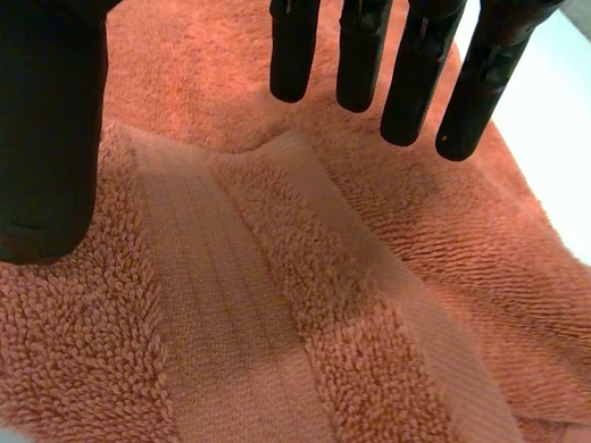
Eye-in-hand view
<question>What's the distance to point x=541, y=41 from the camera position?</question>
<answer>43.9 centimeters.</answer>
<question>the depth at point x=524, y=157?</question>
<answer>29.0 centimeters.</answer>
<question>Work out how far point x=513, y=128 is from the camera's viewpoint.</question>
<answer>30.3 centimeters.</answer>
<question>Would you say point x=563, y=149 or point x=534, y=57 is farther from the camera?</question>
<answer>Point x=534, y=57.</answer>
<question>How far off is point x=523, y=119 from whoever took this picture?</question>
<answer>31.9 centimeters.</answer>
